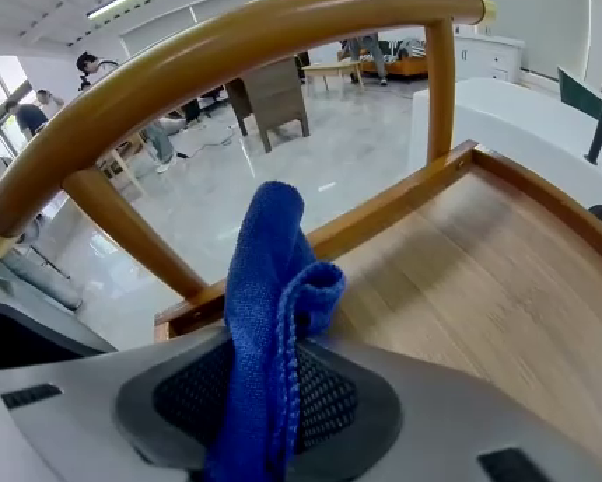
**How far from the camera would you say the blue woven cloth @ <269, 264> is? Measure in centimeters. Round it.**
Approx. 10 centimeters

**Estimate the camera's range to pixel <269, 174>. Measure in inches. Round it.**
Approx. 60 inches

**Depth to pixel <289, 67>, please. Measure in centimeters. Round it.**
Approx. 133 centimeters

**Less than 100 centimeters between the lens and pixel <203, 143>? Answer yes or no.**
No

